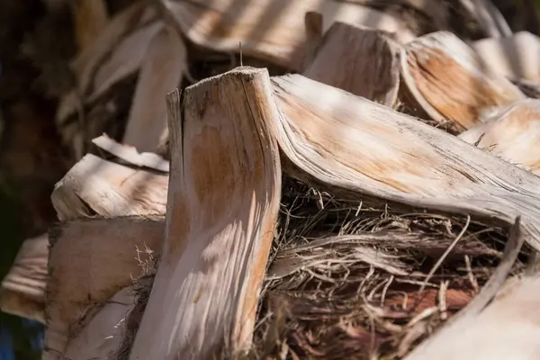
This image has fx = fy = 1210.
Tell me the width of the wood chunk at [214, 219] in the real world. Approximately 0.072 m
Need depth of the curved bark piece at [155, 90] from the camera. Approximately 1.182 m
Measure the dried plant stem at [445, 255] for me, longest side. Approximately 0.064 m
